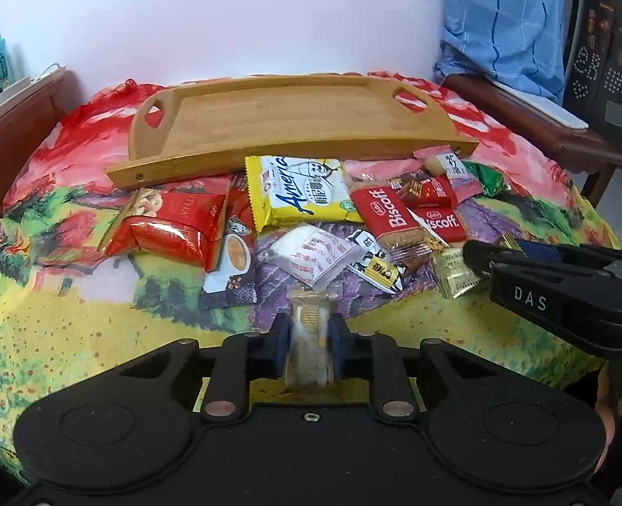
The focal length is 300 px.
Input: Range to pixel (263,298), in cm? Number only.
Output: 18.3
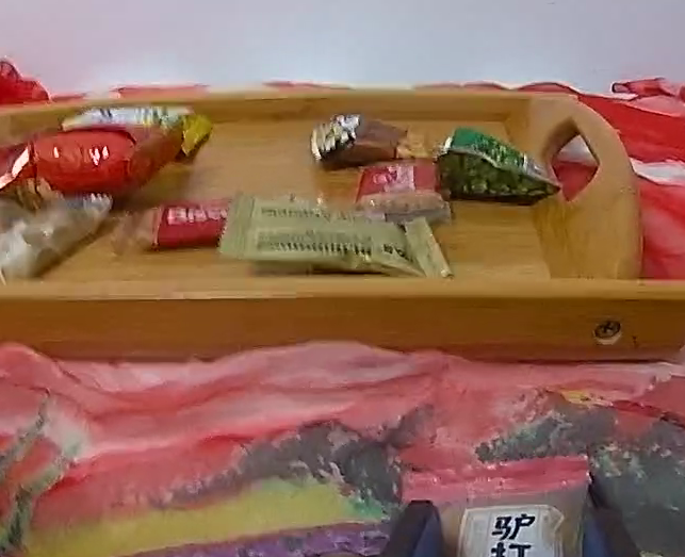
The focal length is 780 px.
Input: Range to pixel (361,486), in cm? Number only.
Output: 20.0
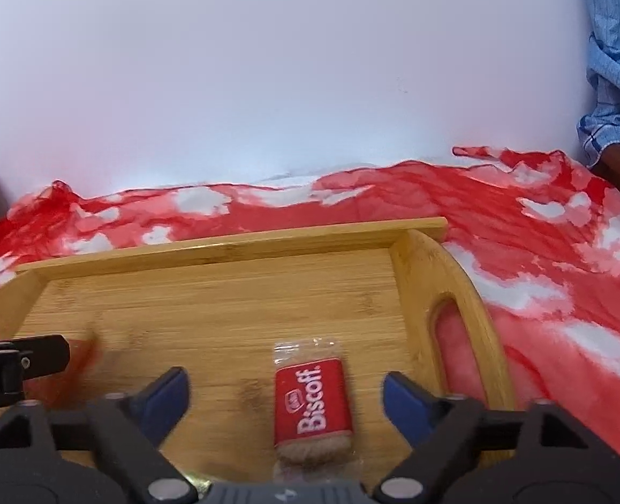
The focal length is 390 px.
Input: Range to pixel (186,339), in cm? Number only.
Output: 23.3
